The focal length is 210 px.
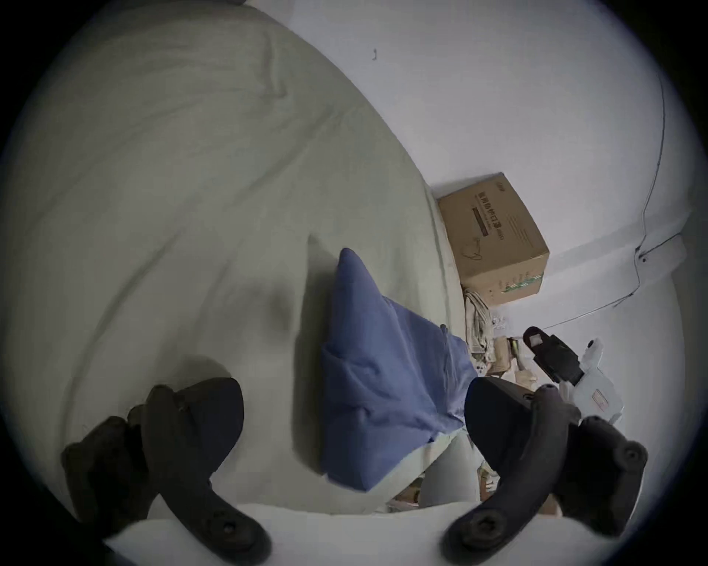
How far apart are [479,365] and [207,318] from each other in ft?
3.12

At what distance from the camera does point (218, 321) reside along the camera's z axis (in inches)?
3.55

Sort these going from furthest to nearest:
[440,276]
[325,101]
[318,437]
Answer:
[440,276], [325,101], [318,437]

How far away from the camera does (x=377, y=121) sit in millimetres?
613

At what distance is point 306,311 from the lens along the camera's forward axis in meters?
0.14

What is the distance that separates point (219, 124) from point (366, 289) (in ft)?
0.57

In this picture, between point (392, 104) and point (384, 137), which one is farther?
point (392, 104)

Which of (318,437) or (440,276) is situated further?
(440,276)

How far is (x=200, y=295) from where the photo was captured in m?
0.09

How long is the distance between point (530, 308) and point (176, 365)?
3.09m

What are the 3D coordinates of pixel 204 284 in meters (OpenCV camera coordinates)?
(-0.076, 0.000, 0.089)

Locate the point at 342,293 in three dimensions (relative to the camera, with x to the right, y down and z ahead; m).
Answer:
(-0.008, 0.006, 0.130)

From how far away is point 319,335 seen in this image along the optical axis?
145mm

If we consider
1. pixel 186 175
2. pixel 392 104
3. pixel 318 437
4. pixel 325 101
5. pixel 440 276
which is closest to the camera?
pixel 186 175

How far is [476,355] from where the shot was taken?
0.72 metres

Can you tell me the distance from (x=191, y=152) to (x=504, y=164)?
4.714 feet

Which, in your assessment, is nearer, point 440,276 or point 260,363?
point 260,363

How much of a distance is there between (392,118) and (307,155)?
889 millimetres

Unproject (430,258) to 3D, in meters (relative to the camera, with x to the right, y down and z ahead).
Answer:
(0.189, -0.065, 0.498)

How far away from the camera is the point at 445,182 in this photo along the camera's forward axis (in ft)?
3.60

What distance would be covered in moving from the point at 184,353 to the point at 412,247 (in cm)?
38.6

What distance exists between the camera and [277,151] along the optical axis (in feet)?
0.52

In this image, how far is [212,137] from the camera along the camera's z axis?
10.6 centimetres
